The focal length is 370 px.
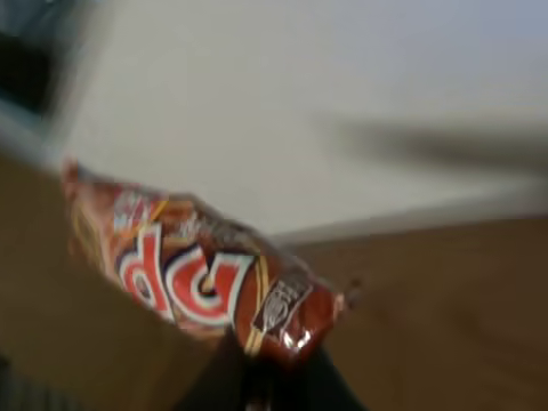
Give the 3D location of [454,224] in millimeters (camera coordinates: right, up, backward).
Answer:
(178, -19, -370)

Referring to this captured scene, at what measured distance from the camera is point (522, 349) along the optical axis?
0.273m

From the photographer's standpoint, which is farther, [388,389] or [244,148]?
[244,148]

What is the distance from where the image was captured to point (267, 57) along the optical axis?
0.285 meters

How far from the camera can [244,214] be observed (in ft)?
1.826

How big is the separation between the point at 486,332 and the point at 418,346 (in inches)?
2.35

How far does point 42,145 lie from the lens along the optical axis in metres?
0.666

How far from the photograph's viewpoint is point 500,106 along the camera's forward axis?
0.240 meters

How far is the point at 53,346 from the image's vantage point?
2.119 feet

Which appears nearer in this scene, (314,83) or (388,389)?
(314,83)

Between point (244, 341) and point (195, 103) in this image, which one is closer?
point (244, 341)

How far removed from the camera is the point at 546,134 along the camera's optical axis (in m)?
0.243

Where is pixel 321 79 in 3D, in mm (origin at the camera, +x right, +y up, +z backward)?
(35, 96, -282)

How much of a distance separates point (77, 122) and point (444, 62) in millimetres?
509

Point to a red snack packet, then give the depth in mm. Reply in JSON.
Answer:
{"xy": [203, 274], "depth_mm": 88}

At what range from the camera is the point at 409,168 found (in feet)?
1.066

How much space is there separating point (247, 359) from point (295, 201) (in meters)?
0.386

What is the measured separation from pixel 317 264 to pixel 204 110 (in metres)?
0.260
